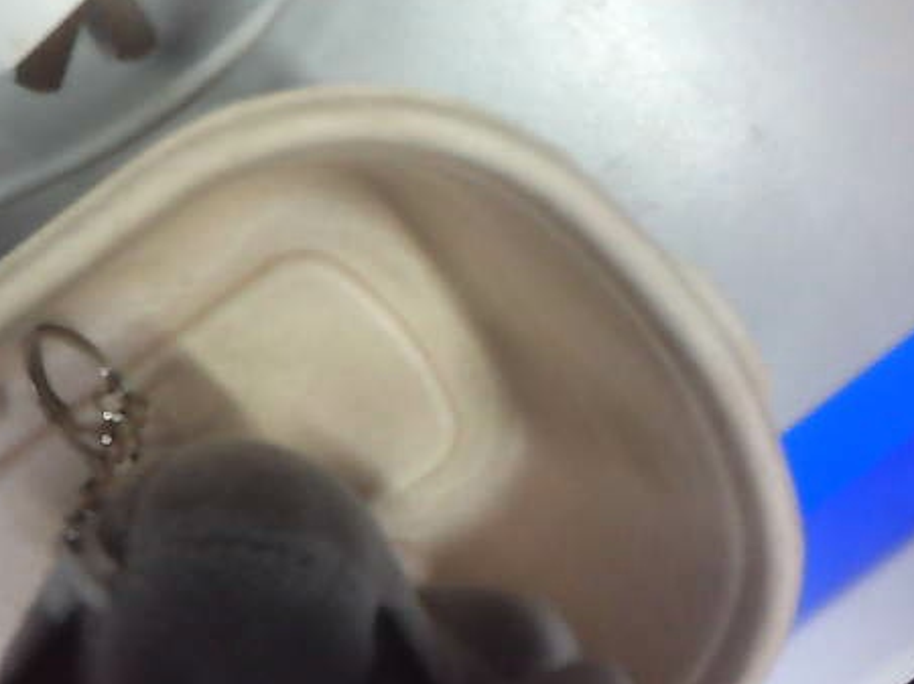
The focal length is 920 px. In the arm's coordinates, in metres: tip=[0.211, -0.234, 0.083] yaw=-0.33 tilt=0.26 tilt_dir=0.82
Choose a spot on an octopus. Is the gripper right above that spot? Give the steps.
Octopus: at (267, 595)
Going straight down, the gripper lands at: (233, 621)
Gap right in the picture ≈ 0.003 m
Gap up in the picture ≈ 0.007 m
Picture right, in the arm's axes = (cos(yaw), sin(yaw)) = (cos(-0.33), sin(-0.33)) = (0.946, -0.324)
Picture up, in the arm's axes = (-sin(yaw), cos(yaw)) = (0.324, 0.946)
Move = gap right * picture right + gap up * picture up = 0.003 * (0.946, -0.324) + 0.007 * (0.324, 0.946) = (0.005, 0.006) m
Target = tip + move = (0.211, -0.234) + (0.005, 0.006) = (0.216, -0.228) m
Length of the move = sqrt(0.005^2 + 0.006^2) = 0.008 m
Lined up (within 0.02 m)? 0.008 < 0.02, so yes
